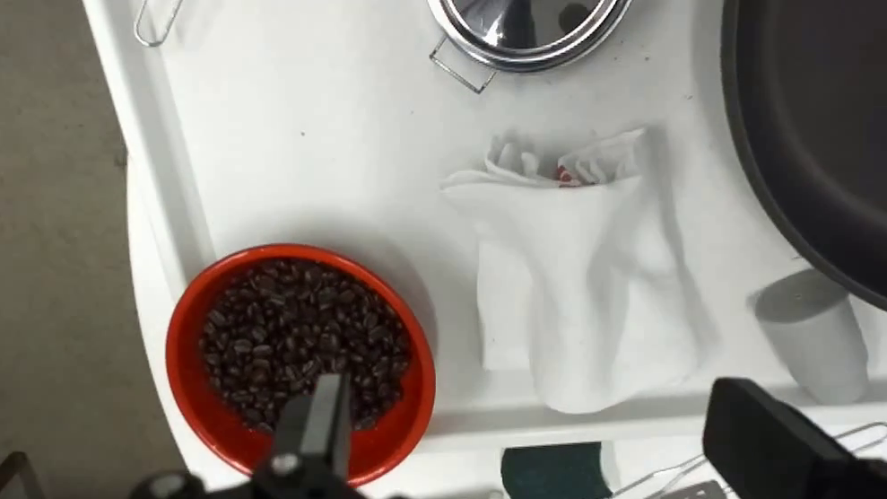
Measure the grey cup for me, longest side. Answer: 7.9 cm.
